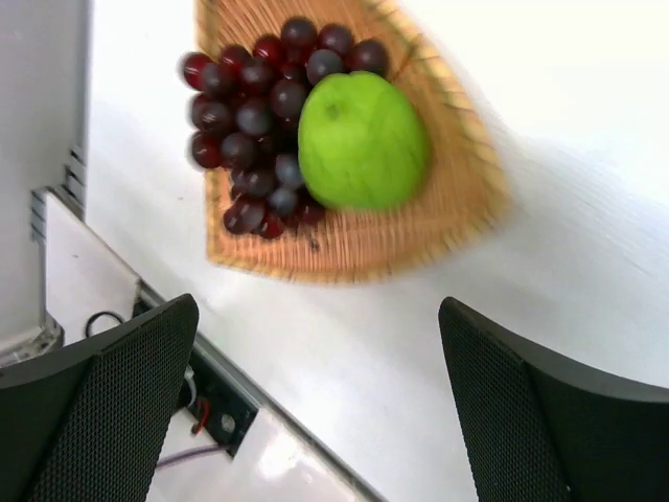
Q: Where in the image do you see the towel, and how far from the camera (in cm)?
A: I can't see the towel here.
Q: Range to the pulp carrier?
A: I don't see any pulp carrier in this image.
Q: At which pixel can you see the wicker basket, and how far away, in cm?
A: [397, 240], 26.5 cm
Q: What's the as-the-crow-flies distance from the green apple at [364, 139] to the spot at pixel [286, 213]?
A: 8.5 cm
Q: Which lies at a shorter distance from the camera: the spot at pixel [260, 292] or the spot at pixel [210, 184]?
A: the spot at pixel [210, 184]
